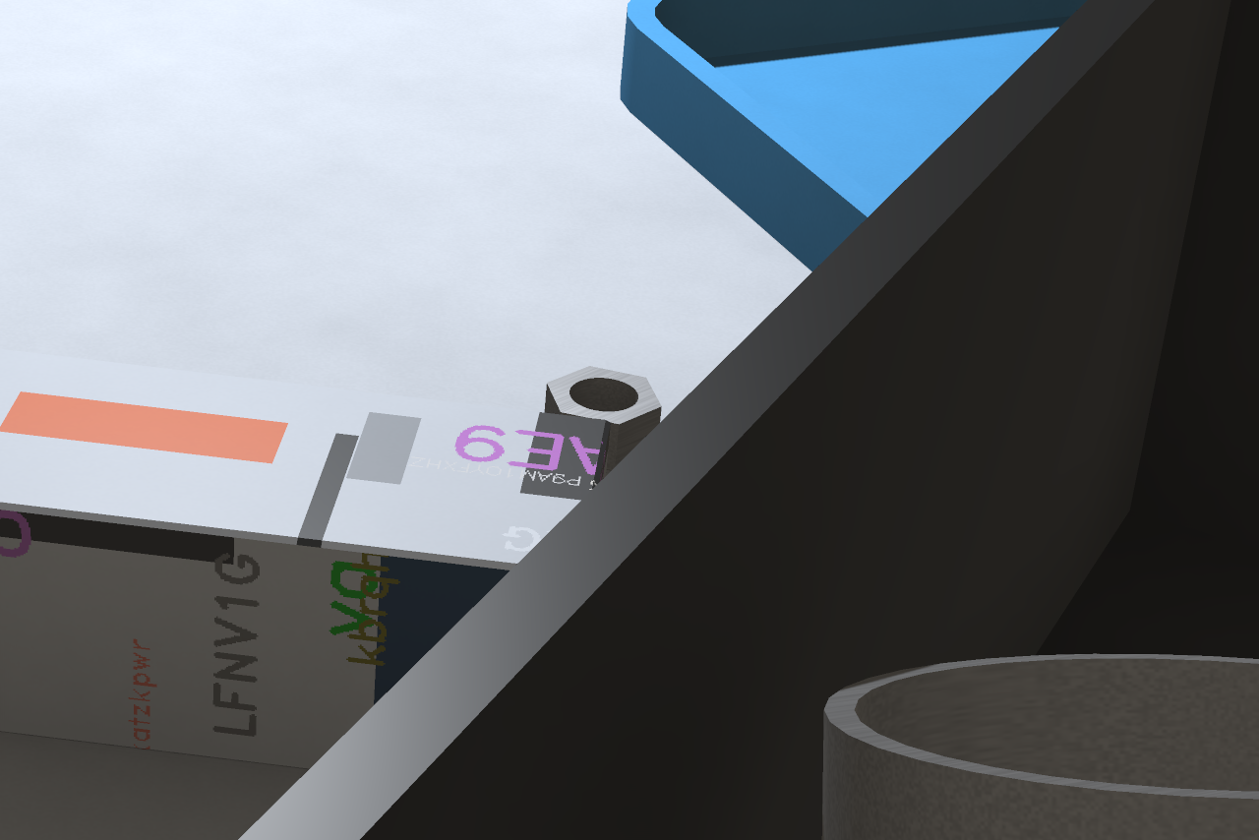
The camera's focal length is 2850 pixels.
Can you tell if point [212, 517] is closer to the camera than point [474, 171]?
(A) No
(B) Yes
B
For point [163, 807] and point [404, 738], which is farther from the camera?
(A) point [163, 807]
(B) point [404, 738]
A
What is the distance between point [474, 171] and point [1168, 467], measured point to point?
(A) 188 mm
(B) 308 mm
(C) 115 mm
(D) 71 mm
A
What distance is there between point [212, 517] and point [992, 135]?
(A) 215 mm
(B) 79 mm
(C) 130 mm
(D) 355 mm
C
